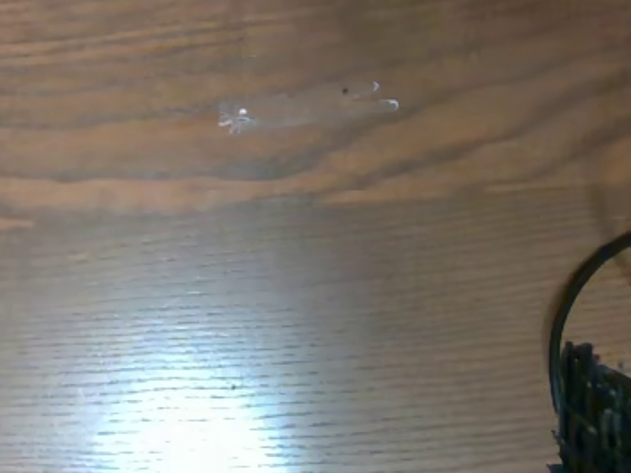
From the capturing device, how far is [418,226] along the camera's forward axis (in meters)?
0.276

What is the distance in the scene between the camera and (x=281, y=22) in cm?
26.2

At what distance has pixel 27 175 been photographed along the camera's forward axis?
0.270 metres

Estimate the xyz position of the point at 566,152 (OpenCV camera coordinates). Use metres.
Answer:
(0.112, -0.038, 0.273)

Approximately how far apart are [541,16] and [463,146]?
0.065 m

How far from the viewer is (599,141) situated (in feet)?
0.894

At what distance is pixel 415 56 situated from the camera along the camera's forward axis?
26.6 centimetres

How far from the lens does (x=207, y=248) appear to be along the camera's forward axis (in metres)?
0.276

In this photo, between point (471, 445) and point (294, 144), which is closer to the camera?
point (294, 144)

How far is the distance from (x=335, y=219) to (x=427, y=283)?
53 mm

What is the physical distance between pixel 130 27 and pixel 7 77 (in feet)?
0.216

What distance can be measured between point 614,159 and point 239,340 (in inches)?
7.54

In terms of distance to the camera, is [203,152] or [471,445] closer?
[203,152]

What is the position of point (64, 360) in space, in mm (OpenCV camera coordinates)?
(-128, 63, 283)

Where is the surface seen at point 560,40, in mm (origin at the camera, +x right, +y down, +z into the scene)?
(108, -87, 266)

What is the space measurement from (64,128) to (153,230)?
0.215ft

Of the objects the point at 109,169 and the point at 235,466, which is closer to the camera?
the point at 109,169

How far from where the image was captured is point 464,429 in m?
0.290

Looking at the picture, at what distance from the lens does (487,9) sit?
264mm

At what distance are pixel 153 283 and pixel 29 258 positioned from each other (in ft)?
0.213

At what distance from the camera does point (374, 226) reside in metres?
0.276
